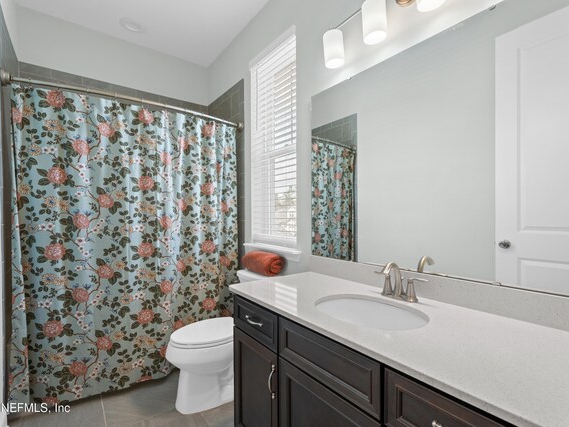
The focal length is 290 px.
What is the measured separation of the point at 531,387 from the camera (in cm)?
57

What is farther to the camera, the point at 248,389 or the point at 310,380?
the point at 248,389

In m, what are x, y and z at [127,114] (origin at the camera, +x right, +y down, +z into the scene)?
(-1.09, -0.68, 1.96)

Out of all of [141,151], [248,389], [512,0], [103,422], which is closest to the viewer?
[512,0]

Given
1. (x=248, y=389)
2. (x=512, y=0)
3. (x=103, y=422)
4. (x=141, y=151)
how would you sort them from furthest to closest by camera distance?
(x=141, y=151) > (x=103, y=422) > (x=248, y=389) > (x=512, y=0)

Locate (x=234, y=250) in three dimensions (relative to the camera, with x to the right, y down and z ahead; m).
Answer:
(-0.43, 0.32, 2.47)

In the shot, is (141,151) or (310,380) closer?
(310,380)

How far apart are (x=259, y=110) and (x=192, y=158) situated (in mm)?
654

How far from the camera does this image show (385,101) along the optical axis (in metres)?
1.34

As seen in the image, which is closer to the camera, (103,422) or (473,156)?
(473,156)

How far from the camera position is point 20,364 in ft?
5.26

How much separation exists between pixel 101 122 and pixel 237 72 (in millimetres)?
1180

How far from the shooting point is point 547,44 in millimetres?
867

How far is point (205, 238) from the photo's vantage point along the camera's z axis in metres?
2.31

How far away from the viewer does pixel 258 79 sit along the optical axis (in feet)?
7.44

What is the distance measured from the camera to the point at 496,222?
991 mm

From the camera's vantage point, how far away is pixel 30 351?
168 cm

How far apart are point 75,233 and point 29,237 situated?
0.72ft

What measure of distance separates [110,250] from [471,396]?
6.66 feet

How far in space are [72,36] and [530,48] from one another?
295 centimetres

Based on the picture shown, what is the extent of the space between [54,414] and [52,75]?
2366mm

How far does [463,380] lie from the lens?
1.98 feet

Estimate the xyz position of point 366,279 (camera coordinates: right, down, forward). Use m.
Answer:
(0.40, 0.32, 1.40)
